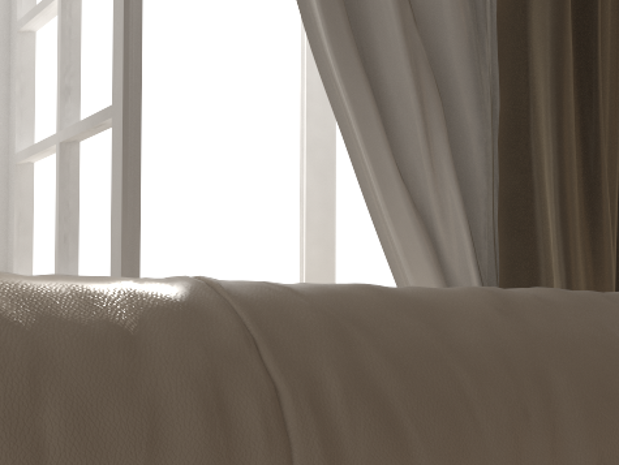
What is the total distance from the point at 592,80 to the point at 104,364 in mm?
1318

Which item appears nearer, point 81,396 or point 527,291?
point 81,396

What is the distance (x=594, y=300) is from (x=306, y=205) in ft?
4.97

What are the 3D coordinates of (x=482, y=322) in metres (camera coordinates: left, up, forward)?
(-0.18, -0.09, 1.16)

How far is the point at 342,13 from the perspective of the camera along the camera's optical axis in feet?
6.18

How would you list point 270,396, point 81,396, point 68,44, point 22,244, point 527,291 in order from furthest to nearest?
point 22,244 > point 68,44 > point 527,291 > point 270,396 > point 81,396

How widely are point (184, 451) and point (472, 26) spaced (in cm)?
128

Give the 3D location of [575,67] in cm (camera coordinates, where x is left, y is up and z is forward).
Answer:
(-47, 29, 202)

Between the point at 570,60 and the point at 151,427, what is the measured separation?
125 centimetres

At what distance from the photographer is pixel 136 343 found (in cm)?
96

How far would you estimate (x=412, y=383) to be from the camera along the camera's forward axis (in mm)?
1036

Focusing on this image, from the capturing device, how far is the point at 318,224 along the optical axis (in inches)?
110

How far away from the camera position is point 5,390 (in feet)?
2.85

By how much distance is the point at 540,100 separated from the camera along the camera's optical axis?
1.95 m

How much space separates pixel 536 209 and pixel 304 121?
37.8 inches

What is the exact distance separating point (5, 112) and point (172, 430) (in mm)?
1691

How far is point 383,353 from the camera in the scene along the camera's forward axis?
1053 millimetres

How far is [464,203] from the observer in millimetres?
2042

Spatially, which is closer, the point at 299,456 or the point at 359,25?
the point at 299,456

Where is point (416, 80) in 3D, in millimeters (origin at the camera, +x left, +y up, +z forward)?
(-178, 253, 1926)

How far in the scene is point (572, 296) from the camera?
1.31 meters

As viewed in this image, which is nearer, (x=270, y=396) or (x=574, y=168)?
(x=270, y=396)

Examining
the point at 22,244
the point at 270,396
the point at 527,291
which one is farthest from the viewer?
the point at 22,244
